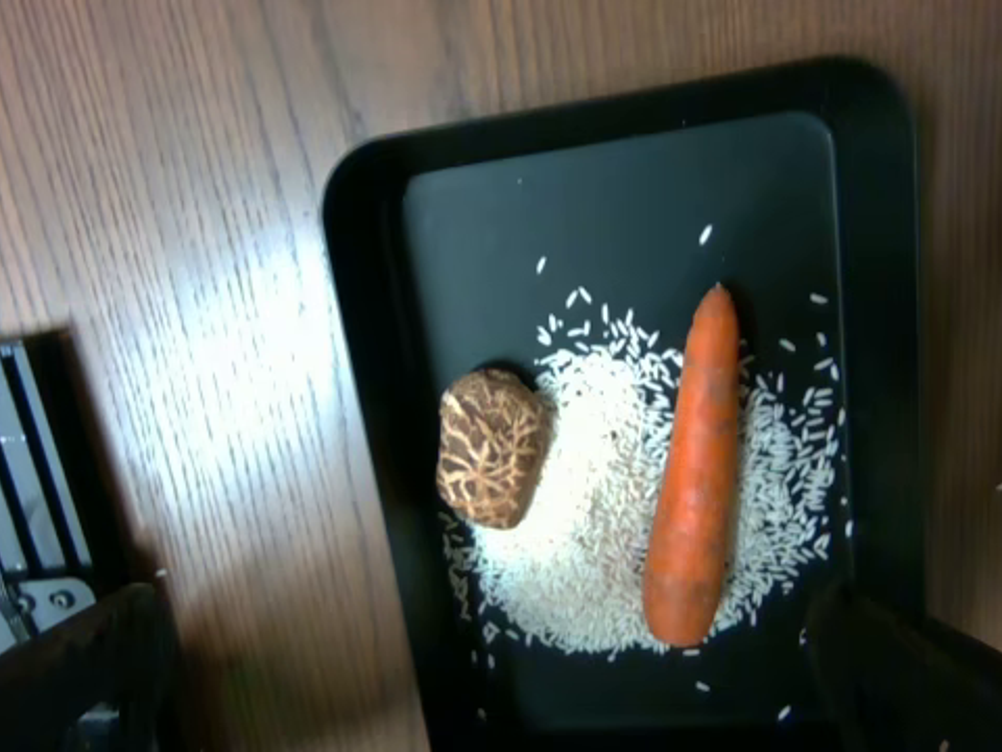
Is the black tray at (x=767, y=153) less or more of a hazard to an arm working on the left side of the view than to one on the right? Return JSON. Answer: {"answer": "less"}
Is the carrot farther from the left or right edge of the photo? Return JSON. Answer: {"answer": "left"}
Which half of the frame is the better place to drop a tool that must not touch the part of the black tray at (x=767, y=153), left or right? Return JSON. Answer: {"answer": "left"}
